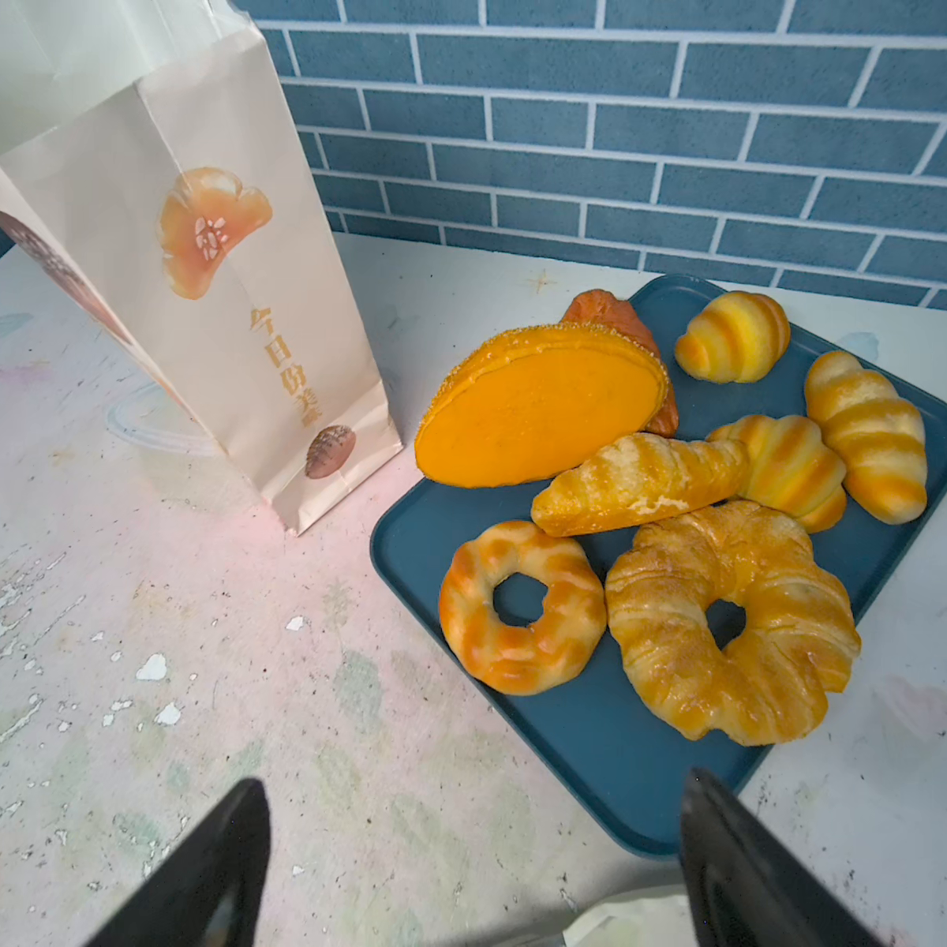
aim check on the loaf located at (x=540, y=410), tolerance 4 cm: nope
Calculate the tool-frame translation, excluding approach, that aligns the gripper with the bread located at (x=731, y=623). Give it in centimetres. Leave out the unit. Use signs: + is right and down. [17.2, 13.3]
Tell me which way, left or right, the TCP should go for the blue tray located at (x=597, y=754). right
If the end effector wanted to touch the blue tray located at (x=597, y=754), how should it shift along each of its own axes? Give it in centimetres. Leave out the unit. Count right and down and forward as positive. [7.9, 18.0, 15.3]
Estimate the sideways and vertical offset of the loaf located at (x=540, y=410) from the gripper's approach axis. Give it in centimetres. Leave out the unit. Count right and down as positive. [5.5, 2.8]
